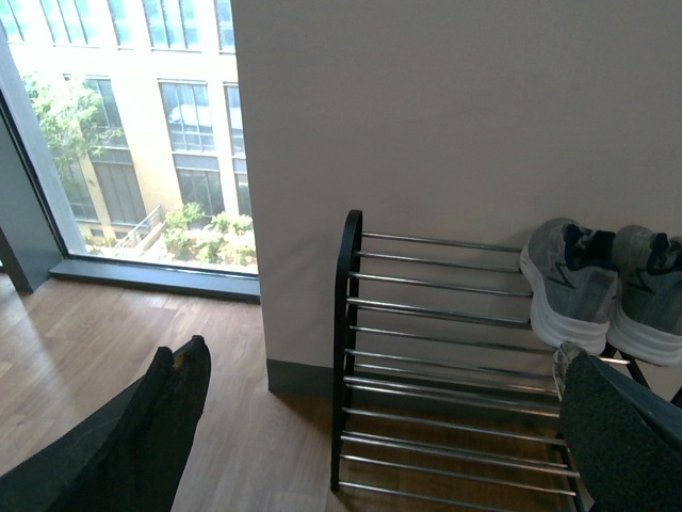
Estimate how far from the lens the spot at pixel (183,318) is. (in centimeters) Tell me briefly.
Close to 119.4 centimeters.
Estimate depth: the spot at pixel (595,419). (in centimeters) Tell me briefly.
8.3 centimeters from the camera.
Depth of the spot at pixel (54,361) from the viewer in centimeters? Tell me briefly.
Close to 110.1 centimeters.
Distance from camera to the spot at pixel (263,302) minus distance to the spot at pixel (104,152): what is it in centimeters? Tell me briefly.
-33.9 centimeters, approximately.
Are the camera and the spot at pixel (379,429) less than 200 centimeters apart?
Yes.
